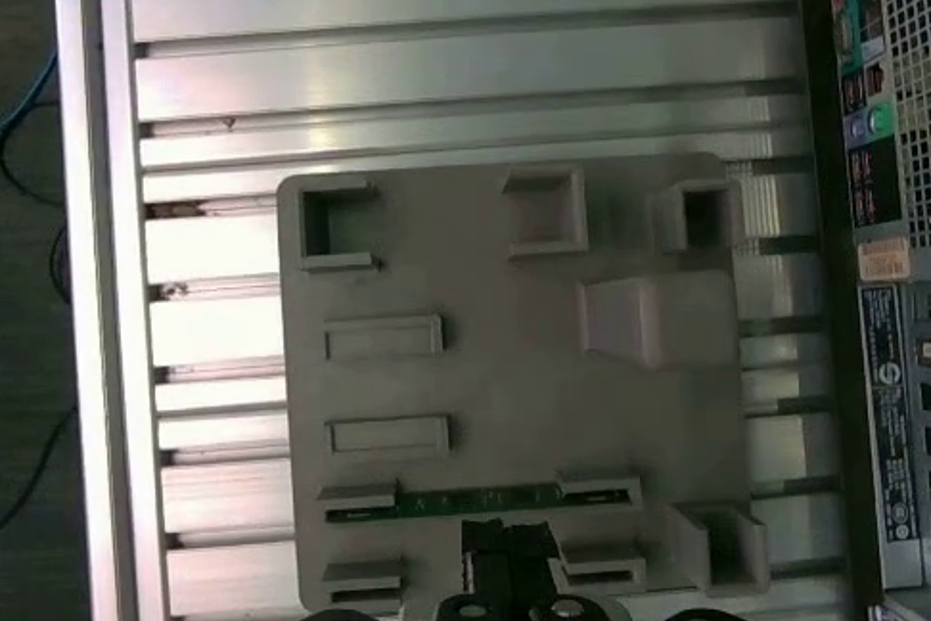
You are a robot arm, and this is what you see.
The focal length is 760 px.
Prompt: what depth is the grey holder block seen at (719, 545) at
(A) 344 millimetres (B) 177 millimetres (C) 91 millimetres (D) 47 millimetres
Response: A

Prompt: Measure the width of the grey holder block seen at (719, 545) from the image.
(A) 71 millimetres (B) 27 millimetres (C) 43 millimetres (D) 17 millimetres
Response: C

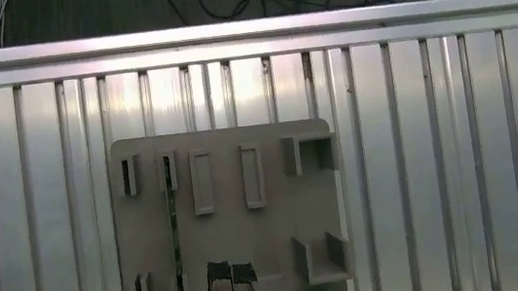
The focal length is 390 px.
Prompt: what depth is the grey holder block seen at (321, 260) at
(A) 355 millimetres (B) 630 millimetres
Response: A

